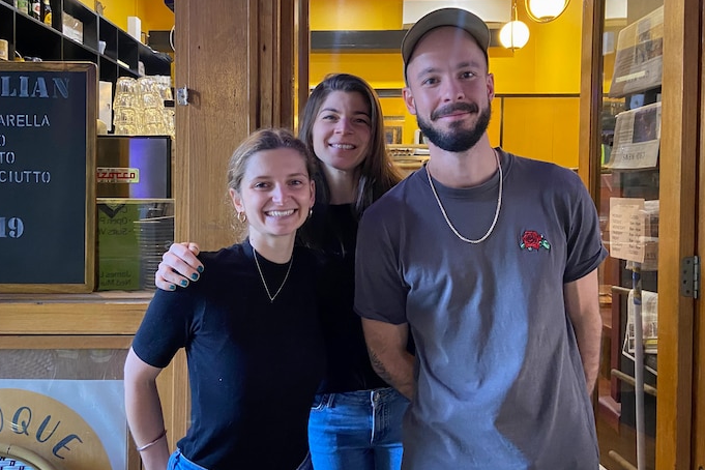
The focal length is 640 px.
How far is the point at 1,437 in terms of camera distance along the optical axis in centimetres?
155

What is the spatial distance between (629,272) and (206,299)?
1.55 meters

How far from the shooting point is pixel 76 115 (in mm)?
1582

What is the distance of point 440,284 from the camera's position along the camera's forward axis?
3.75 ft

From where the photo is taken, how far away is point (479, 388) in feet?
3.65

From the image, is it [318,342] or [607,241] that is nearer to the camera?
[318,342]

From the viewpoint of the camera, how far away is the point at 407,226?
1.19 metres

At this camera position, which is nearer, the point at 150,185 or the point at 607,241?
the point at 150,185

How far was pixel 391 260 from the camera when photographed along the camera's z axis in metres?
1.19

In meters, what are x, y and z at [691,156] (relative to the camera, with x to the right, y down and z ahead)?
(0.79, -0.18, 1.51)

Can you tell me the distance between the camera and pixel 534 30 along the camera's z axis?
250 inches

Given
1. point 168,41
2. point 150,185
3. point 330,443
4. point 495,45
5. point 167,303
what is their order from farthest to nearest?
point 495,45
point 168,41
point 150,185
point 330,443
point 167,303

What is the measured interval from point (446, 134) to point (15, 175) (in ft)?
3.59

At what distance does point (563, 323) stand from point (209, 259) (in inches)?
25.3

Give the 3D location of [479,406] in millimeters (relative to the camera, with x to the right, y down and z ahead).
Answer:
(219, 296, 1106)

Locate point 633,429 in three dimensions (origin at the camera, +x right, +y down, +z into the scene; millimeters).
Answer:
(911, 632, 2099)

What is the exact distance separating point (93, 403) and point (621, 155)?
1.72 metres

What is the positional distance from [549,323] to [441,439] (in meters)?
0.28

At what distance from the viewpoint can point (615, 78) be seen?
2151 millimetres

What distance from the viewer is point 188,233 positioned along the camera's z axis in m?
1.55

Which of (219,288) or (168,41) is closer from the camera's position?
(219,288)

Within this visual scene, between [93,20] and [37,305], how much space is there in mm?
3268

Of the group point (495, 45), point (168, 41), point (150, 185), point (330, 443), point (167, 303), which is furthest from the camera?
point (495, 45)
